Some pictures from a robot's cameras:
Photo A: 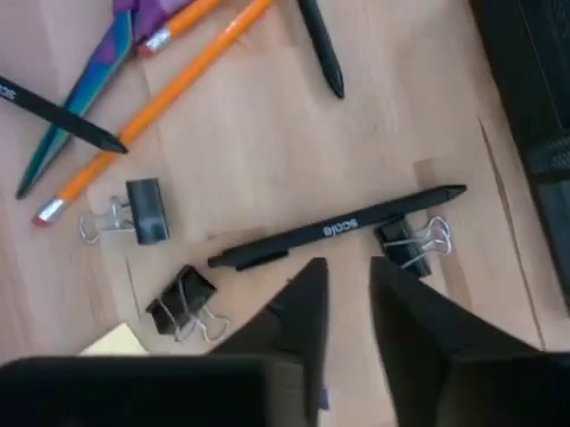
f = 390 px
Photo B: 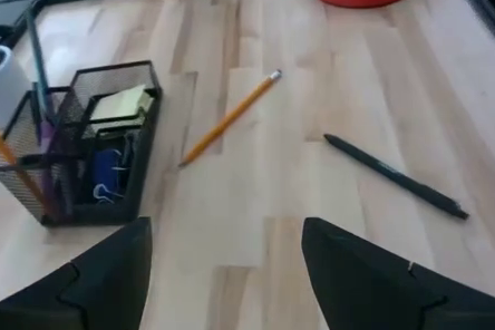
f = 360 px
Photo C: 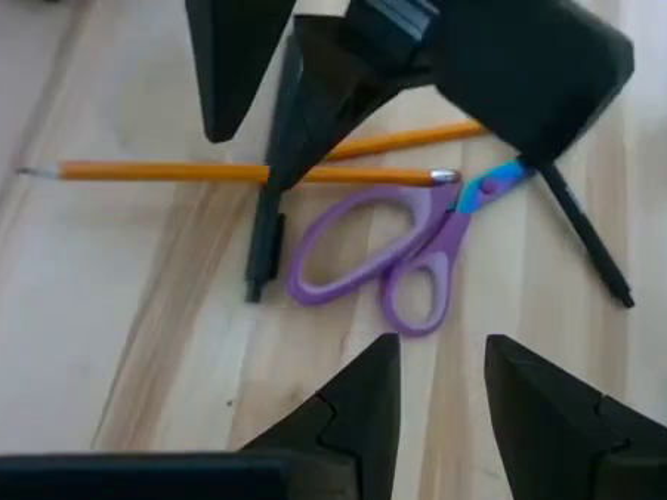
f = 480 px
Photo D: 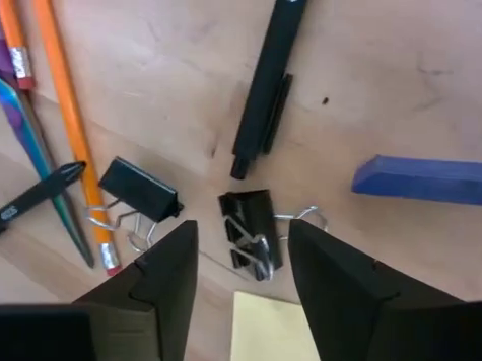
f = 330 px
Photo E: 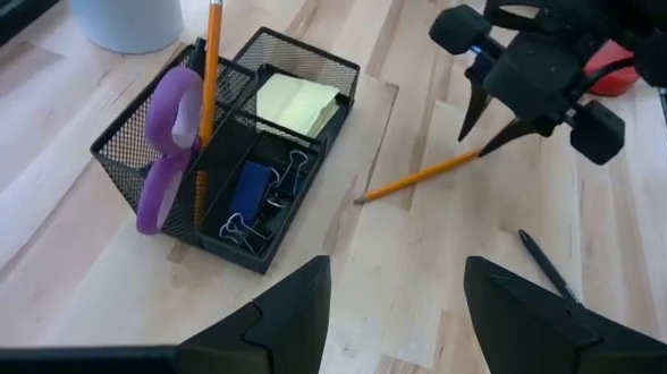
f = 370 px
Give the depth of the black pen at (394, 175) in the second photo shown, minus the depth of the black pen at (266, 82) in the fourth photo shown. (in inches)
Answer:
9.1 in
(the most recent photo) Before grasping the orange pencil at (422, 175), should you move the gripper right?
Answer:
yes
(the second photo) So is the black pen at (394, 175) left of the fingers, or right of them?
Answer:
right
